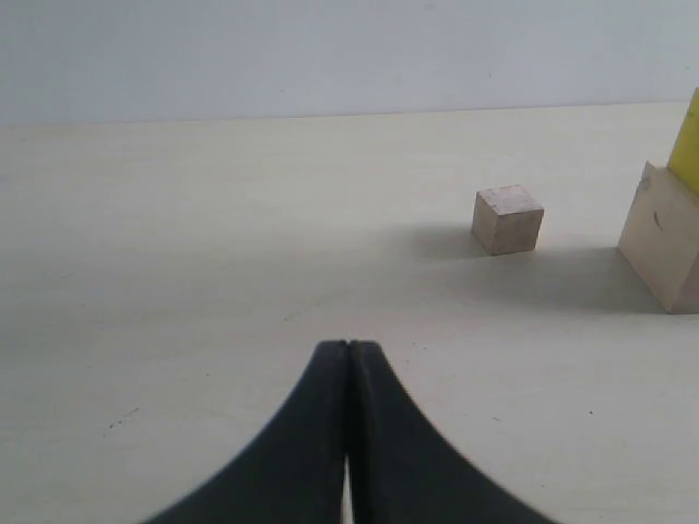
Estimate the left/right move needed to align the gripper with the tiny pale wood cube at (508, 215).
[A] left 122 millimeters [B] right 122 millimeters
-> B
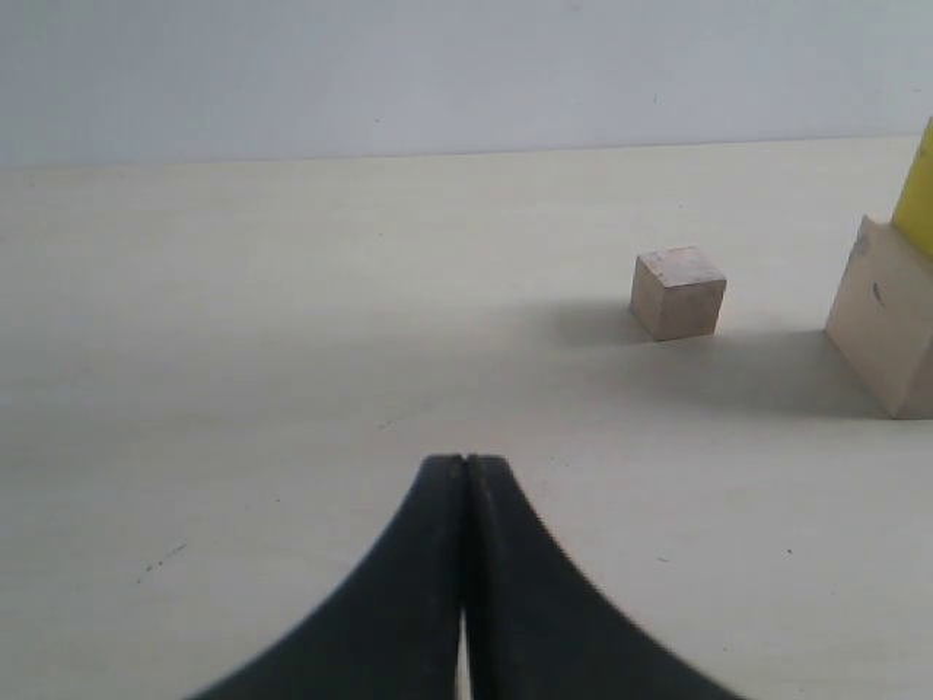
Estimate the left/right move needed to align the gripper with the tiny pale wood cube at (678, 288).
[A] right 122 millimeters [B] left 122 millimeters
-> A
